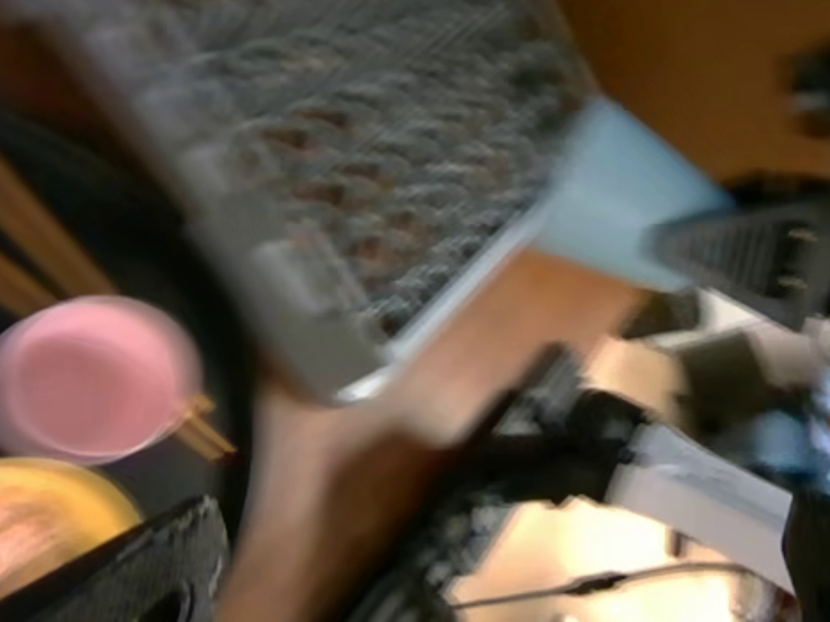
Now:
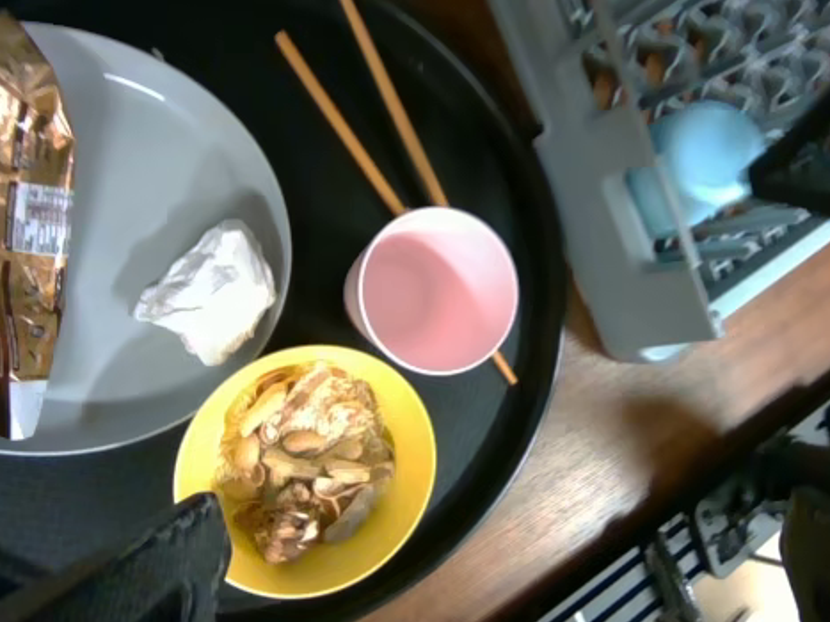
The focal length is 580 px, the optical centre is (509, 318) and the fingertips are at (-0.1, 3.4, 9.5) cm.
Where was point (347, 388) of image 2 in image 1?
[27, 503]
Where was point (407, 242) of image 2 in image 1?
[58, 342]
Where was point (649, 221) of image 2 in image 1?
[308, 281]
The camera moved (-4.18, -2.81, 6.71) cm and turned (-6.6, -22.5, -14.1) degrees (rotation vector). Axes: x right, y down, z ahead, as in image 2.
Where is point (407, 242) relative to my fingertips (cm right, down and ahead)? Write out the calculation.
Same point in image 1: (58, 342)
Lens distortion: too large to triangulate
Depth by eye: about 29.8 cm
Right of the camera = (x - centre x) * depth / focal length = (407 - 509) * 29.8 / 580 = -5.2 cm
Down from the camera = (y - centre y) * depth / focal length = (242 - 318) * 29.8 / 580 = -3.9 cm
From the fingertips = (right, down, depth) - fingertips = (-5.2, -3.9, 29.8) - (-0.1, 3.4, 9.5) = (-5.1, -7.3, 20.3) cm
If I closed now, would that point be between the fingertips? no
